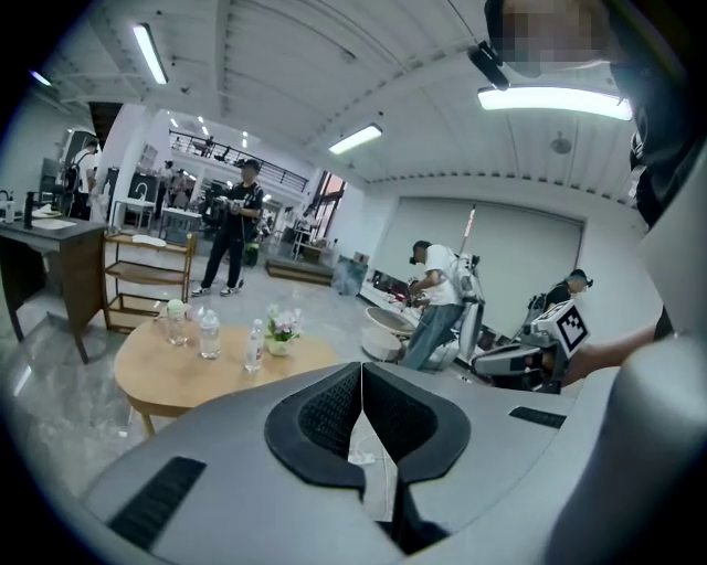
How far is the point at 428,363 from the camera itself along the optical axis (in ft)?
5.585

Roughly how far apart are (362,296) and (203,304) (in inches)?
116.29

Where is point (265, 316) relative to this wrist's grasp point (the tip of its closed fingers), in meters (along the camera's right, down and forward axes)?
(-1.048, 0.353, 1.612)

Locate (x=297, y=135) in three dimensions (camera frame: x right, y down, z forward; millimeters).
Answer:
(-1172, -2824, 2534)

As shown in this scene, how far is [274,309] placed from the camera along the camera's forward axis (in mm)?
767

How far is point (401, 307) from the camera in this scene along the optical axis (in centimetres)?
301.7

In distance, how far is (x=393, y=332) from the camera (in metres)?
1.528

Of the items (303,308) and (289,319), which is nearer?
(289,319)

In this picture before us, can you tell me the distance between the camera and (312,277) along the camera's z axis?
11.693 ft

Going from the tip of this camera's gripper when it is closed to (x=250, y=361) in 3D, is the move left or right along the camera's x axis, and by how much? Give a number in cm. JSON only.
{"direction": "left", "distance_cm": 41.7}

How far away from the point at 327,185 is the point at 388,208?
9.799ft

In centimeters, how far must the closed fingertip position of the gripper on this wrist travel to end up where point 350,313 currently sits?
263.6

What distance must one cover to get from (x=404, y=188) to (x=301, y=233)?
8.534 feet

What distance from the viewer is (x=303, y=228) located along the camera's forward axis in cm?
401.3

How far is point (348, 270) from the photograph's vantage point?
3442 mm

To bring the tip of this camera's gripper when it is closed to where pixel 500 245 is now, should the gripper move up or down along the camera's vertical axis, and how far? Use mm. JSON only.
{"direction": "up", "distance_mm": 572}

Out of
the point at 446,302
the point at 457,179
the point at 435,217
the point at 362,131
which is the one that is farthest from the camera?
the point at 435,217

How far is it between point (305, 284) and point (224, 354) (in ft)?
9.365

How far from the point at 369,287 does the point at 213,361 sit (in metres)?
3.248

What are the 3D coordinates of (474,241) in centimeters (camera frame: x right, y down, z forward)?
(186.1, -62.7, 232.9)

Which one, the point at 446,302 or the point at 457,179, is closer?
the point at 446,302

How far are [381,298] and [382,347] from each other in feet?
5.906

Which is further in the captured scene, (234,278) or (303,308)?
(303,308)

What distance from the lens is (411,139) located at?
1.931 m

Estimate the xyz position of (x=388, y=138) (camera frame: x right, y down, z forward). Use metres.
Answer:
(0.459, -2.166, 2.076)

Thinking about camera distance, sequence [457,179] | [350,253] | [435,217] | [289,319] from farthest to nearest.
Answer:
[350,253] → [435,217] → [457,179] → [289,319]

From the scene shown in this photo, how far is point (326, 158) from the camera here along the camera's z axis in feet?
10.466
